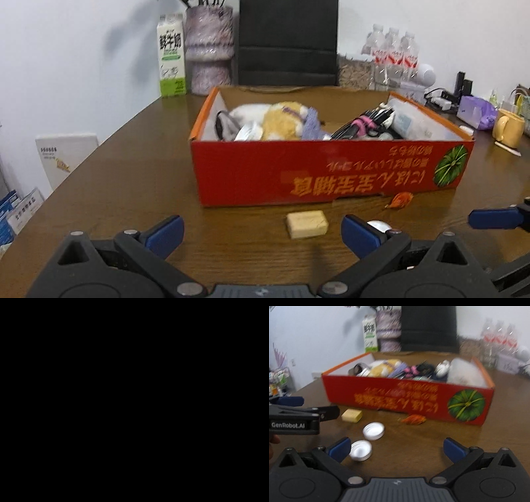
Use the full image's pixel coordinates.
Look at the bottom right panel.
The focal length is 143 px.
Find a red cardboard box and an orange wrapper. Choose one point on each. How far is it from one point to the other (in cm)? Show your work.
Red cardboard box: pixel (407, 398), depth ≈ 22.7 cm
Orange wrapper: pixel (414, 419), depth ≈ 22.5 cm
Offset across the image ≈ 3.5 cm
Depth offset = 22.7 − 22.5 = 0.2 cm
Distance = √(offset across the image² + depth offset²) = √(3.5² + 0.2²) = 3.5 cm
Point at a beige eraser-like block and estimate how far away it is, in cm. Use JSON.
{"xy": [351, 415], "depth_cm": 24.0}
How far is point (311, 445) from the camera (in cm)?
19.5
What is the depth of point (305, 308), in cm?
83.7
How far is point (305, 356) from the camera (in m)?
1.114
